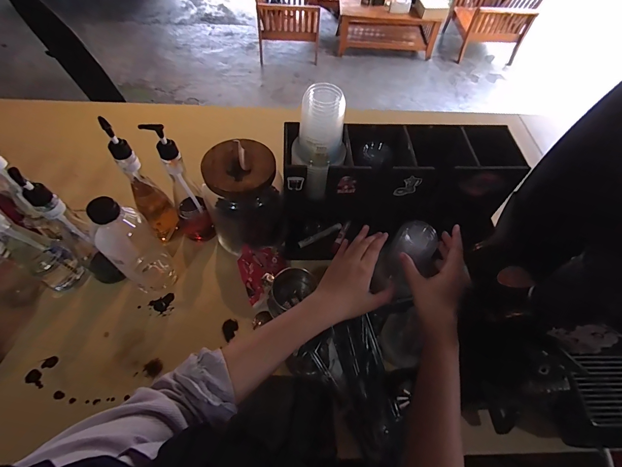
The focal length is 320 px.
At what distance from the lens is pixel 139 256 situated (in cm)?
64.9

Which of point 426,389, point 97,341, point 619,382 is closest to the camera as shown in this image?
point 426,389

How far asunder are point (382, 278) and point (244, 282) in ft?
0.880

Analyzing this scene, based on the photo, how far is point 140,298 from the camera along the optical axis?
2.061ft

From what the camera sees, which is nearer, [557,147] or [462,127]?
[557,147]

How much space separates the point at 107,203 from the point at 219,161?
179mm

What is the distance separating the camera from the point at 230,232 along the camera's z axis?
635 millimetres

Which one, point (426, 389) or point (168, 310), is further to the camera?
point (168, 310)

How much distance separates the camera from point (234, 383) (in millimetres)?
417

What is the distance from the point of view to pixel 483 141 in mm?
575

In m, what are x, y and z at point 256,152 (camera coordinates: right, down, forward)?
(-0.095, -0.141, 0.565)

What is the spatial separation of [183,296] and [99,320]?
6.11 inches

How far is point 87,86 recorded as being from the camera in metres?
1.094

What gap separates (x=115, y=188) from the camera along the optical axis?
0.810m

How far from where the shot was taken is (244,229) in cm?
62.3

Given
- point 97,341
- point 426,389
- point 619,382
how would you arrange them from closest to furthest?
point 426,389
point 619,382
point 97,341

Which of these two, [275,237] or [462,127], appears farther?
[275,237]

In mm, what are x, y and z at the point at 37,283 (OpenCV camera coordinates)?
(-533, 97, 632)

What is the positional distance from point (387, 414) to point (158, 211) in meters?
0.563

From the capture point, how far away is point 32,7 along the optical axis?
0.938m

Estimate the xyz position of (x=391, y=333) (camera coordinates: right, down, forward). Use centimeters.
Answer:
(14.1, 17.5, 56.9)

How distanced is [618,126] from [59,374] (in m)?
0.911

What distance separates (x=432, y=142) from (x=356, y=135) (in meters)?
0.146
